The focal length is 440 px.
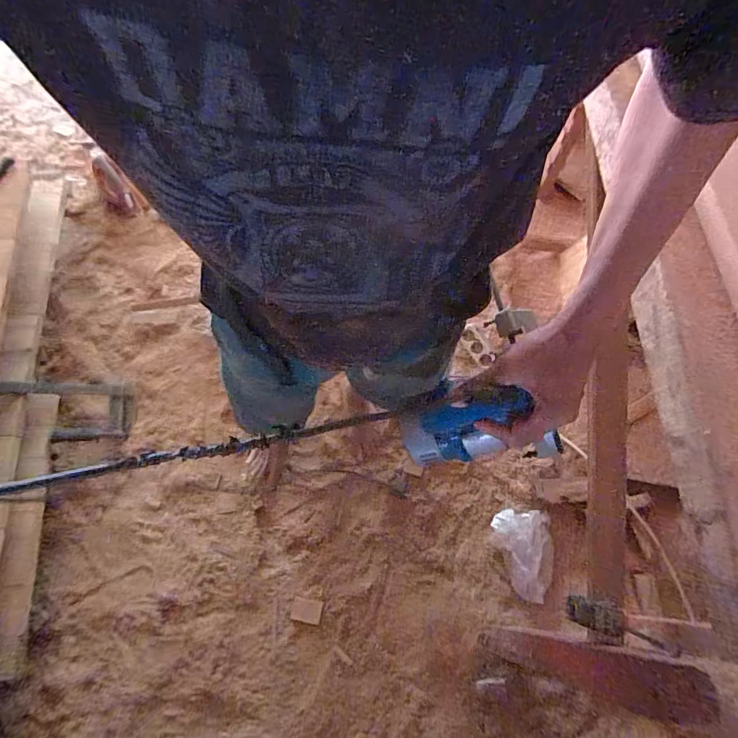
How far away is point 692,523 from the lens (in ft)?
1.678

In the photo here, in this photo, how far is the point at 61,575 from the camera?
1105 millimetres

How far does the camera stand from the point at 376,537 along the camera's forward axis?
45.63 inches

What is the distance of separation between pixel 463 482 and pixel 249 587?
60.7 cm

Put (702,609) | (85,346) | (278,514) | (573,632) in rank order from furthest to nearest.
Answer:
(85,346) → (278,514) → (573,632) → (702,609)

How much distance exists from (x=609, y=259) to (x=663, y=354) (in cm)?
27.1

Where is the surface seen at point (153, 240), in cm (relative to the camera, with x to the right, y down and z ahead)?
(-69.0, -41.1, 141.5)

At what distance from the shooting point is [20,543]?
3.340 ft

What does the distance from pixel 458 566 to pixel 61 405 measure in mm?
1130

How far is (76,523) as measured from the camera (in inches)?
45.48

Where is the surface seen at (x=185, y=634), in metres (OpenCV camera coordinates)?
(-0.434, 0.627, 1.054)

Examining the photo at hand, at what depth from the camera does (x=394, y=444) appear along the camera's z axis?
1246 millimetres

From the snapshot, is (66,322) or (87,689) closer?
(87,689)

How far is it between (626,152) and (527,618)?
1.028m

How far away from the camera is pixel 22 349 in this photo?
1.097 m

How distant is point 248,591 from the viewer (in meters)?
1.092

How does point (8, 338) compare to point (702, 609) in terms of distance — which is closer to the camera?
point (702, 609)

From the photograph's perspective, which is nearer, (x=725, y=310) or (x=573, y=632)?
(x=725, y=310)

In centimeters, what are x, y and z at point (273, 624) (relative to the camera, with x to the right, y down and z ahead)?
(-22.8, 61.2, 107.0)

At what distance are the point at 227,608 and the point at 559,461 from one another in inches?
35.37

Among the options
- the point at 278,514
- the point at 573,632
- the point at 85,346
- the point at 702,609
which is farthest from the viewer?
the point at 85,346

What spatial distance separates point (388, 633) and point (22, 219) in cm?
138.3

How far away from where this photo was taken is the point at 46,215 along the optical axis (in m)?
1.209
